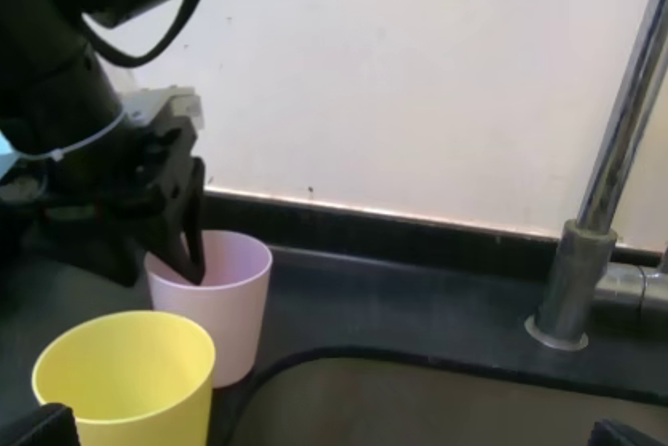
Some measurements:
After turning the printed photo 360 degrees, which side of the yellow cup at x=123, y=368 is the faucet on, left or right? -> right
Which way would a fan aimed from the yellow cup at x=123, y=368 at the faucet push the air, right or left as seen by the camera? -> right
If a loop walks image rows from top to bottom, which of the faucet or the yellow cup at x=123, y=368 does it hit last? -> the yellow cup
